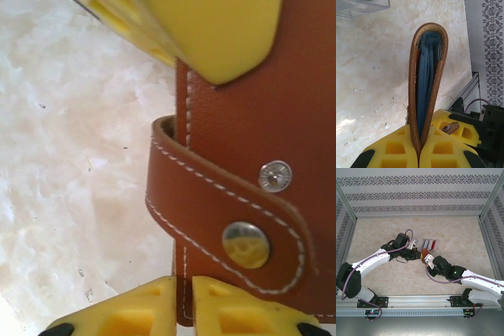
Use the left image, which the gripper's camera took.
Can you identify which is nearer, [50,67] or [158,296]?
[158,296]

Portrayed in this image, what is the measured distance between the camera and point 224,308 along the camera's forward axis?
69mm

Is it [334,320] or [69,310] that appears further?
[69,310]

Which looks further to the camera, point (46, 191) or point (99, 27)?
point (99, 27)

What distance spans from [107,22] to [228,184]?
0.052 m

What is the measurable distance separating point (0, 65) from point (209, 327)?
0.285m

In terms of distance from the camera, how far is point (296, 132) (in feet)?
0.237

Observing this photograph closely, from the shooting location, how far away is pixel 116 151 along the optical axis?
24.3 cm

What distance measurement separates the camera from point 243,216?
7.5cm

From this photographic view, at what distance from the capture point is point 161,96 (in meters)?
0.265

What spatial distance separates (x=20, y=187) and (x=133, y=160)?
0.275ft

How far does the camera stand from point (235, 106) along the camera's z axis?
0.071 metres

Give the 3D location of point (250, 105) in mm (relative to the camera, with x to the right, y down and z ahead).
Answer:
(19, -15, 71)

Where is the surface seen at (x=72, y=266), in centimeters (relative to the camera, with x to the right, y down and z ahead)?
(-6.4, 6.6, 20.7)

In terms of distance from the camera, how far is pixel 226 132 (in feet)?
0.237

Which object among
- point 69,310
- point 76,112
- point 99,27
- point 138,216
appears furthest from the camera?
point 99,27

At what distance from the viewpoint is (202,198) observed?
0.241 ft

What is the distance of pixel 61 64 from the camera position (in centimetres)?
27.4

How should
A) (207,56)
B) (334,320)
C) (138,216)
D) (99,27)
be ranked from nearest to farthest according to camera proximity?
(207,56) < (334,320) < (138,216) < (99,27)

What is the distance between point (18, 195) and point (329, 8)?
0.728 feet

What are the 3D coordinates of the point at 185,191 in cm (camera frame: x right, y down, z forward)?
(0.4, 0.6, 7.4)

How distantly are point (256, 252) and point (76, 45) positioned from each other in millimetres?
266

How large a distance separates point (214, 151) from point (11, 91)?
24.2cm
